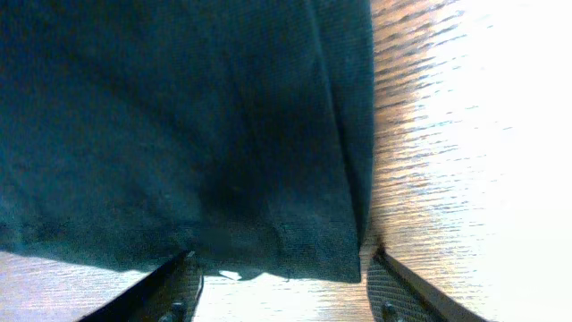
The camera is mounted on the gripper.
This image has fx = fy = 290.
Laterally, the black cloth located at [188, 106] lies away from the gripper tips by 0.023 m left.
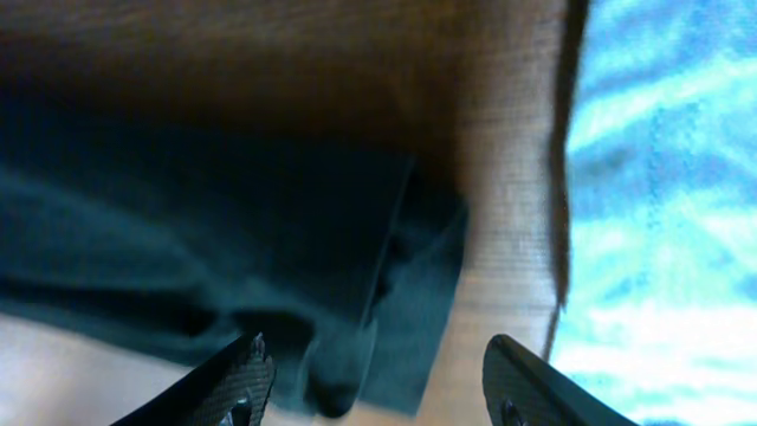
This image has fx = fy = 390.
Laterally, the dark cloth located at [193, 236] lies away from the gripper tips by 0.050 m left.
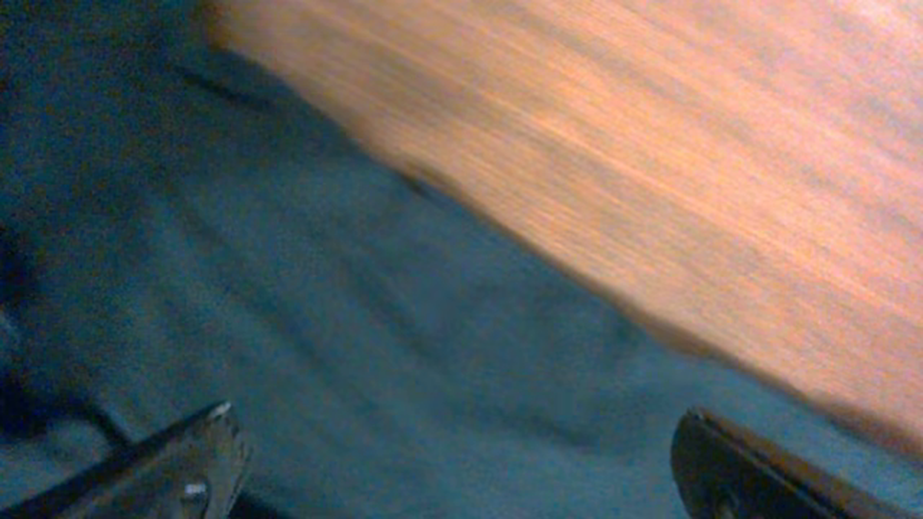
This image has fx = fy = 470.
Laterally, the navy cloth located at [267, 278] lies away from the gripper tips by 0.067 m left.
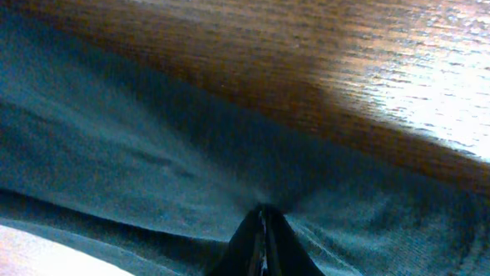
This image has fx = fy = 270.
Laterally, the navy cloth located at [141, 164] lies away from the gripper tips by 0.045 m left.
